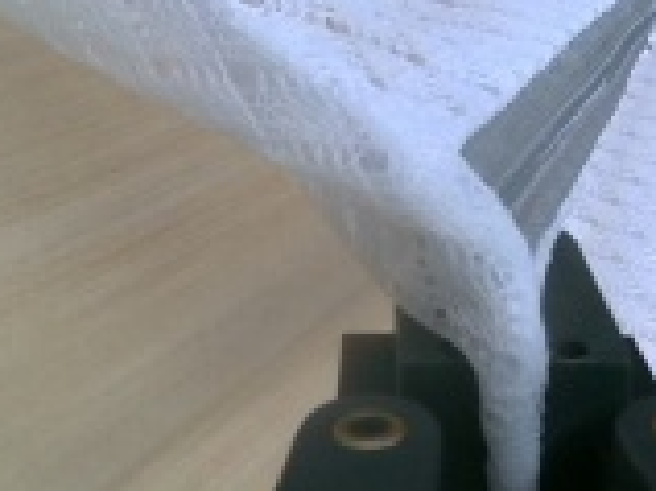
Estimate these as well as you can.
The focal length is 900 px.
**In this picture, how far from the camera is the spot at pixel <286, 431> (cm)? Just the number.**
17.8

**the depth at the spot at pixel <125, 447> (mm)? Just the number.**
155

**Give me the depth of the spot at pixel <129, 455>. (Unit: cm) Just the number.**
15.5

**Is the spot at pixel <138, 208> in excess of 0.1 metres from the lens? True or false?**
true

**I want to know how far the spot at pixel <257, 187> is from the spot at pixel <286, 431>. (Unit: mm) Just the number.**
51

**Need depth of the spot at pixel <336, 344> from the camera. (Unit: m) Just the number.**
0.191

